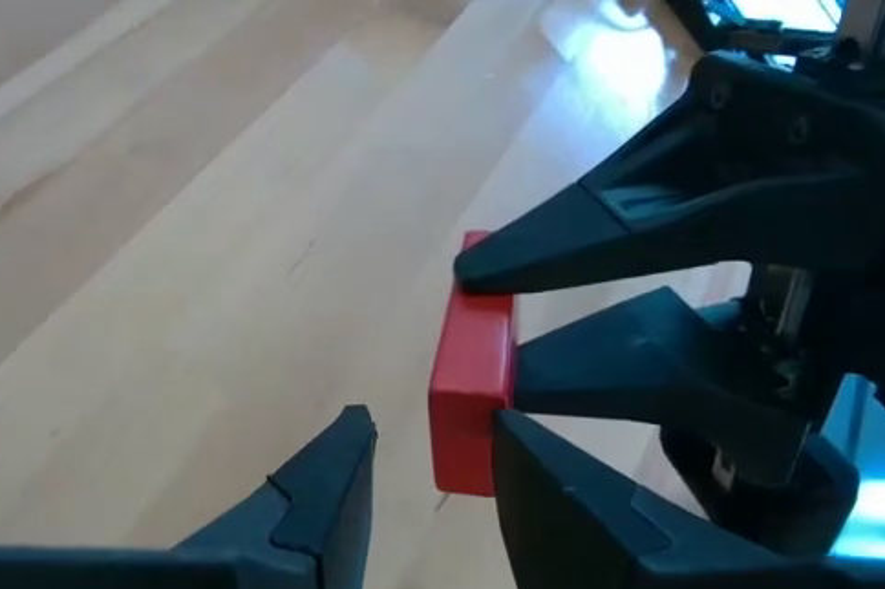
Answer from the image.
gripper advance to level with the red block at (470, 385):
0.007 m
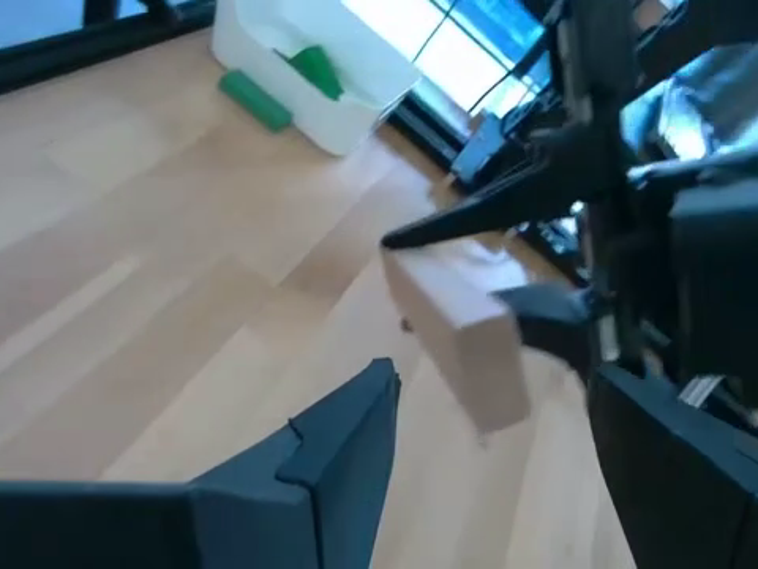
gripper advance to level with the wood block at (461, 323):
0.029 m
